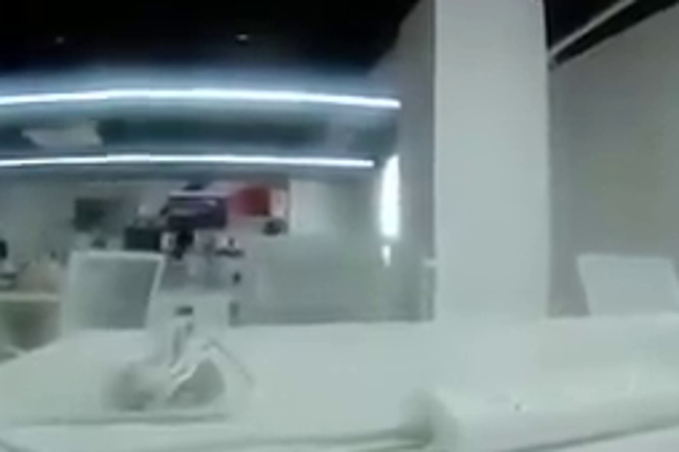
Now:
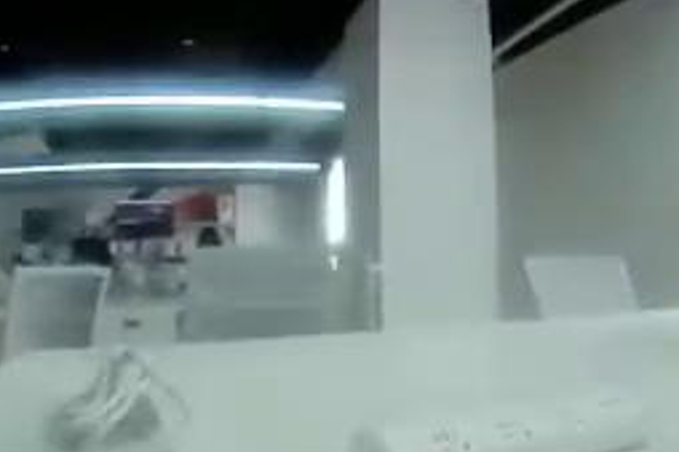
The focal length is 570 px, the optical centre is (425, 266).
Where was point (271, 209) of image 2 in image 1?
[324, 205]
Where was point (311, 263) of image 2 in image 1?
[364, 256]
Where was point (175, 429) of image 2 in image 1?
[238, 392]
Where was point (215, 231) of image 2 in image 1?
[269, 223]
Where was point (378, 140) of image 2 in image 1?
[433, 138]
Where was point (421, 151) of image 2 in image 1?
[474, 149]
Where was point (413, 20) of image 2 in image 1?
[468, 19]
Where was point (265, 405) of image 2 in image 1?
[324, 376]
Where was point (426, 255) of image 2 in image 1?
[478, 253]
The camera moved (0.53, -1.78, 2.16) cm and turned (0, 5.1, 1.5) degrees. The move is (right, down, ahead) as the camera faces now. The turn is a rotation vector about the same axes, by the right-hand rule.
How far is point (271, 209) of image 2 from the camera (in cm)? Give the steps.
Match in image 1: (324, 205)
Lens distortion: small
Without the rotation = (324, 205) rotated by (0, -5.1, -1.5) degrees = (269, 207)
Shift in x = 269 - 271 = -2 px, too small to triangulate
Depth by eye: about 465.6 cm
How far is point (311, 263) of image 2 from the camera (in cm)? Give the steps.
Match in image 1: (364, 256)
Lens distortion: small
Without the rotation = (364, 256) rotated by (0, -5.1, -1.5) degrees = (312, 258)
Shift in y = 258 - 263 = -5 px, too small to triangulate
Depth by eye: about 130.4 cm
